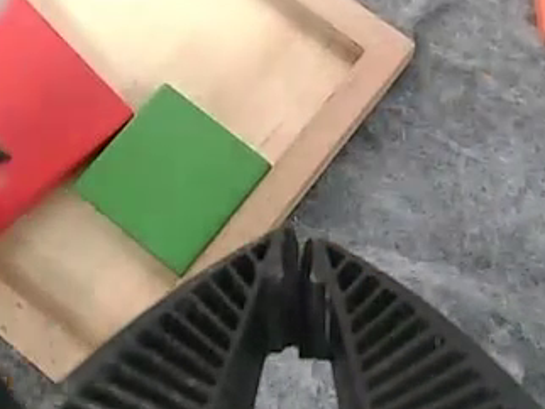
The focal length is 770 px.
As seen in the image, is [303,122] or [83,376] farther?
[303,122]

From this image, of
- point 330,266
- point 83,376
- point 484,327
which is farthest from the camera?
point 484,327

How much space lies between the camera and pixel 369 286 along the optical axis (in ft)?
0.38

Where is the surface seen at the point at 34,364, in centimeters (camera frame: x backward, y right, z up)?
(-18.8, -5.5, -3.7)

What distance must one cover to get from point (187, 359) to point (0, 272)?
10.8 centimetres

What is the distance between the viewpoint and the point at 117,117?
0.648ft

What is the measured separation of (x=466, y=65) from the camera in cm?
20.5

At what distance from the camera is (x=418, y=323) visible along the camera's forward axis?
0.345 ft

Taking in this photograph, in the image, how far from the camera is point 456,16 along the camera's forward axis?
208 mm

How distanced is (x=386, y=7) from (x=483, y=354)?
0.13 metres

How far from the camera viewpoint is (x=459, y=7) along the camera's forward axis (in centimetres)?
20.8

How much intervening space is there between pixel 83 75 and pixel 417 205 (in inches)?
3.65

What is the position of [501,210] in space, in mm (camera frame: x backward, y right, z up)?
(-197, 59, -2)

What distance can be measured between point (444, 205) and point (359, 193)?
2.2 centimetres

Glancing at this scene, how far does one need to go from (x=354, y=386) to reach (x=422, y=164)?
0.371 feet

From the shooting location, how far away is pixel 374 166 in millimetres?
201

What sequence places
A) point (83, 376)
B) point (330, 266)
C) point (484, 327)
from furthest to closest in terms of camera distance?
1. point (484, 327)
2. point (330, 266)
3. point (83, 376)

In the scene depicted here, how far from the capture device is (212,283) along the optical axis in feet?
0.38

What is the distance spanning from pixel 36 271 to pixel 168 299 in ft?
0.33

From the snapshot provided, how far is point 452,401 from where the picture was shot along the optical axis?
9.1 centimetres

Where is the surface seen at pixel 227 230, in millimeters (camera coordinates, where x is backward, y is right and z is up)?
(-191, -11, -6)

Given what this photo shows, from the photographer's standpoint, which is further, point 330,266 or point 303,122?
point 303,122

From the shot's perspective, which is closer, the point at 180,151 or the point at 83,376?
the point at 83,376
